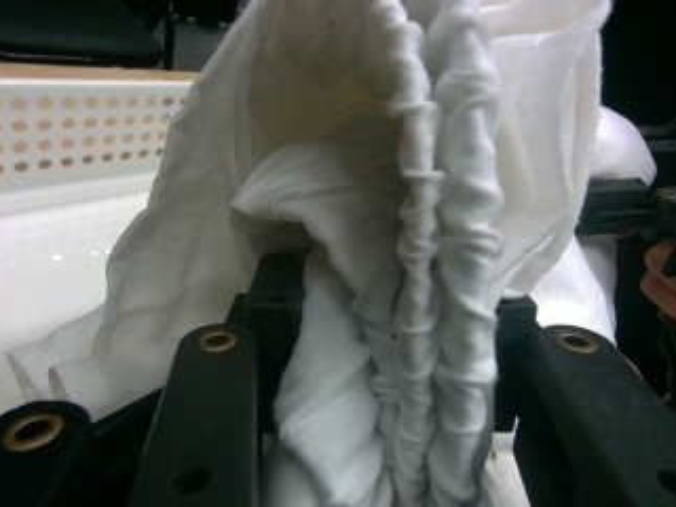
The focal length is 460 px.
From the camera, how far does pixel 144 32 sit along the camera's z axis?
1022mm

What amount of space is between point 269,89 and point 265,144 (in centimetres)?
1.2

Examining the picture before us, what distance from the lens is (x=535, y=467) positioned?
0.069 metres

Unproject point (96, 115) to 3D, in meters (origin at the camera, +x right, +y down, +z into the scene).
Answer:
(-0.174, -0.099, 0.324)

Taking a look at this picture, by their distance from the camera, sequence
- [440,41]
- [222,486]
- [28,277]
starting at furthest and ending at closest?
[28,277] > [440,41] > [222,486]

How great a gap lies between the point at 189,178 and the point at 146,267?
1.14 inches

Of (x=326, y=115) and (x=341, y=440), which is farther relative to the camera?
(x=326, y=115)

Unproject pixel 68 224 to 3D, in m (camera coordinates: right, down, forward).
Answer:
(-0.189, -0.020, 0.315)

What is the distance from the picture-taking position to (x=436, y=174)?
0.065 metres

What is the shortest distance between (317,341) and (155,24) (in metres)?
1.208

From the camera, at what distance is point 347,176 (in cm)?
8.4

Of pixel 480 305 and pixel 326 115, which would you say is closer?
pixel 480 305

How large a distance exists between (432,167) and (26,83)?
1.021ft

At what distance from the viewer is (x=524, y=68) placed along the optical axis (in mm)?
75

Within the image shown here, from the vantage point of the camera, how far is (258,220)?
92 mm

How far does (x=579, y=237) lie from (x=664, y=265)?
0.058 metres

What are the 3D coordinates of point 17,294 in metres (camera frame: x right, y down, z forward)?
(-0.188, 0.024, 0.263)

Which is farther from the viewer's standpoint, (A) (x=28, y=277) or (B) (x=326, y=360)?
(A) (x=28, y=277)

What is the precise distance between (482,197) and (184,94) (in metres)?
0.357

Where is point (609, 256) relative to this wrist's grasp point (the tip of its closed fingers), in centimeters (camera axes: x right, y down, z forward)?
(11.8, -0.6, 9.9)

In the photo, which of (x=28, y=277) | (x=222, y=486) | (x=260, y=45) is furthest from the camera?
(x=28, y=277)

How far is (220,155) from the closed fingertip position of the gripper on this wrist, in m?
0.049

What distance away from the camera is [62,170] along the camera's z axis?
329 millimetres

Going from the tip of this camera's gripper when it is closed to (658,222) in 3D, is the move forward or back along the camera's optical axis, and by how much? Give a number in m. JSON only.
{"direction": "forward", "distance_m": 0.079}

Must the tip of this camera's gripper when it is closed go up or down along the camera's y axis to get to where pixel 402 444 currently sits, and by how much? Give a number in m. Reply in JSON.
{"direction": "down", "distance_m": 0.023}

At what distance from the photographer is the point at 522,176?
2.99 inches

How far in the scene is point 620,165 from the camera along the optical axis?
0.624 ft
